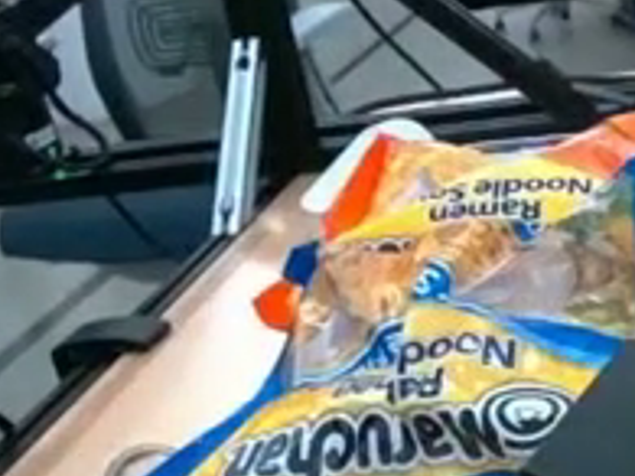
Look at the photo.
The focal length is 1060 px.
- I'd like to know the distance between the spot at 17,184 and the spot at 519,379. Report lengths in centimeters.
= 76.0
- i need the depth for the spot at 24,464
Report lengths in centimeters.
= 52.5
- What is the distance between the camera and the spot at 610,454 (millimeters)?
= 76
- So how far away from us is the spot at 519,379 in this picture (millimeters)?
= 244
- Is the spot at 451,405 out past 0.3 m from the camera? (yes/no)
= no
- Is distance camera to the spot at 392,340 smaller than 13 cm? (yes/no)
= no
